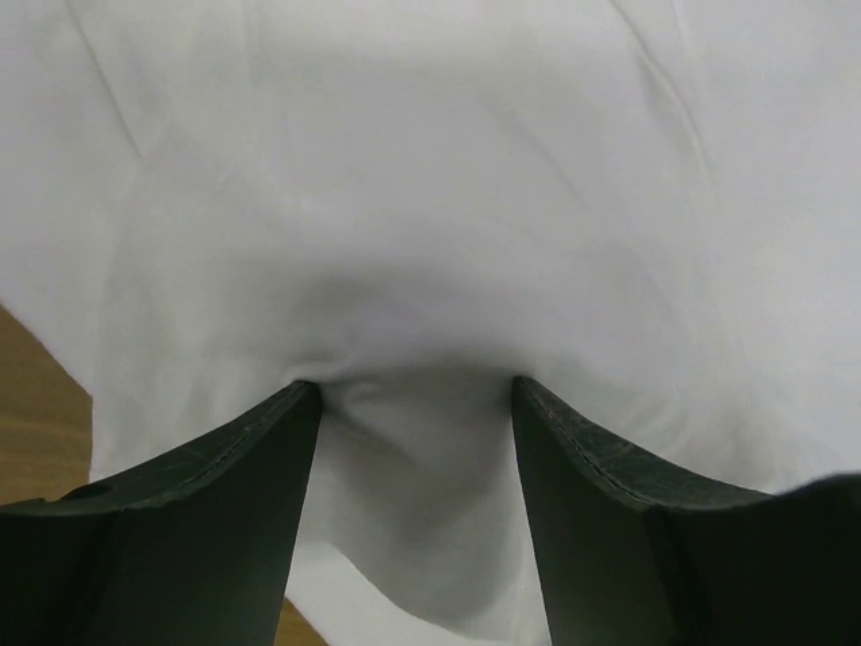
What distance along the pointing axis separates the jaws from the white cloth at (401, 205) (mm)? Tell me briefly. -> 28 mm.
